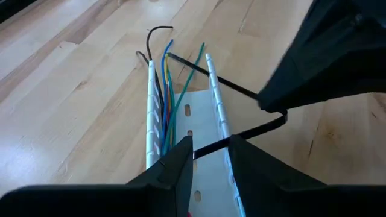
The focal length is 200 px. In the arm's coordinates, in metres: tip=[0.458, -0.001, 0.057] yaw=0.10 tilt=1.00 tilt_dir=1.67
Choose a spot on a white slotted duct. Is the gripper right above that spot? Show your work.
White slotted duct: pixel (199, 114)
Going straight down, the gripper lands at: (208, 177)
Gap right in the picture: about -0.006 m
Gap up in the picture: about 0.059 m
Picture right, in the arm's axes = (cos(yaw), sin(yaw)) = (cos(0.10), sin(0.10)) = (0.995, 0.100)
Picture up, in the arm's axes = (-sin(yaw), cos(yaw)) = (-0.100, 0.995)
Move = gap right * picture right + gap up * picture up = -0.006 * (0.995, 0.100) + 0.059 * (-0.100, 0.995) = (-0.012, 0.058) m
Target = tip + move = (0.458, -0.001) + (-0.012, 0.058) = (0.446, 0.057) m
Distance to move = sqrt((-0.012)^2 + 0.058^2) = 0.059 m
Lined up (within 0.02 m)? 0.059 >= 0.02, so no
